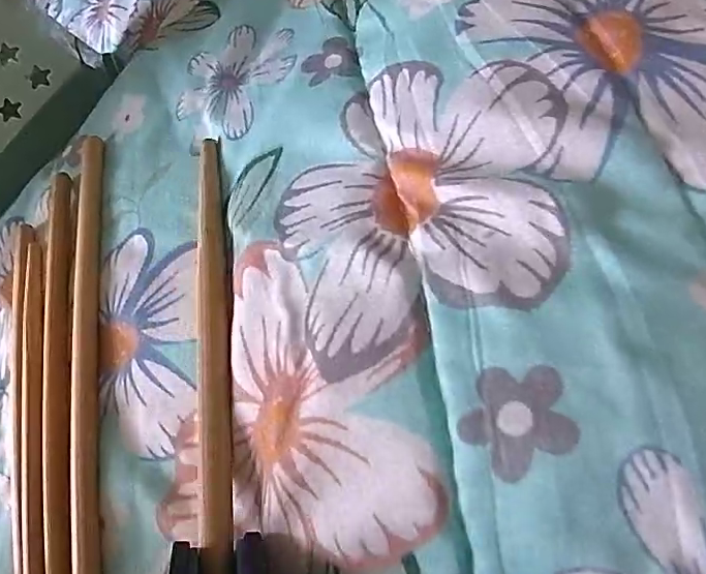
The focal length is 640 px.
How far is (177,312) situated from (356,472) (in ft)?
0.226

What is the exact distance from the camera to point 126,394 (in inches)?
5.97

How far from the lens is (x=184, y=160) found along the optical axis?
179 mm

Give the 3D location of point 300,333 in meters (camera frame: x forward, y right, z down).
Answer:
(0.126, -0.011, 0.009)

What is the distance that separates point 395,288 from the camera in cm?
11.9

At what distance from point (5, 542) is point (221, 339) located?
99mm

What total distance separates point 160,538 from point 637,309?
0.106 metres

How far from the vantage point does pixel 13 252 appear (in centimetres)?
22.1

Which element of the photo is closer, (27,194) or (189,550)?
(189,550)

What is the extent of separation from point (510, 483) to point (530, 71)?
0.264 ft

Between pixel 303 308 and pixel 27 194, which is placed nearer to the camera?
pixel 303 308

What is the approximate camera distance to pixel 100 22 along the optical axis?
285mm

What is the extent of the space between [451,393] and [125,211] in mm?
126

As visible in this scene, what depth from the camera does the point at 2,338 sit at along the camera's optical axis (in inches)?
8.00

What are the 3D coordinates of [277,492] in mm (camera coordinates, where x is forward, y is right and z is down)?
(114, -14, 38)

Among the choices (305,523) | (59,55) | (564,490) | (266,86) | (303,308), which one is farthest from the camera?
(59,55)

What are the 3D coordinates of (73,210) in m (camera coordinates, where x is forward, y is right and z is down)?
(0.205, -0.095, -0.029)

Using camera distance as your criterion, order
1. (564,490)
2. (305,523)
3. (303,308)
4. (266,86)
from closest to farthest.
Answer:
(564,490), (305,523), (303,308), (266,86)

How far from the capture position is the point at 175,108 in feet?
0.637

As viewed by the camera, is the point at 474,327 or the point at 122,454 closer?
the point at 474,327

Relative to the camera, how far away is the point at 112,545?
0.134 metres

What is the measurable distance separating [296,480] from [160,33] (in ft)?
0.603

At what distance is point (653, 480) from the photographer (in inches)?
3.16
